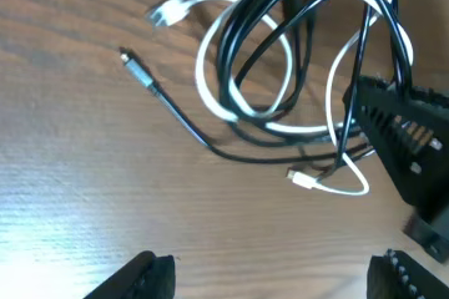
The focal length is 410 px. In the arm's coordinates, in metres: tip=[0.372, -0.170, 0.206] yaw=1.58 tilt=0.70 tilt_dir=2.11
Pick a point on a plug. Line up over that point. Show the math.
Plug: at (170, 11)
Spot straight below the gripper: (84, 147)
Offset right in the picture: about 0.059 m
Offset up in the picture: about 0.092 m
Picture right, in the arm's axes = (cos(yaw), sin(yaw)) = (cos(1.58), sin(1.58)) = (-0.009, 1.000)
Picture up, in the arm's axes = (-sin(yaw), cos(yaw)) = (-1.000, -0.009)
Move = offset right * picture right + offset up * picture up = 0.059 * (-0.009, 1.000) + 0.092 * (-1.000, -0.009) = (-0.093, 0.058) m
Goal = tip + move = (0.372, -0.170) + (-0.093, 0.058) = (0.279, -0.112) m
Length of the move = sqrt((-0.093)^2 + 0.058^2) = 0.110 m
Lined up to begin with (within 0.02 m)? 0.110 >= 0.02, so no
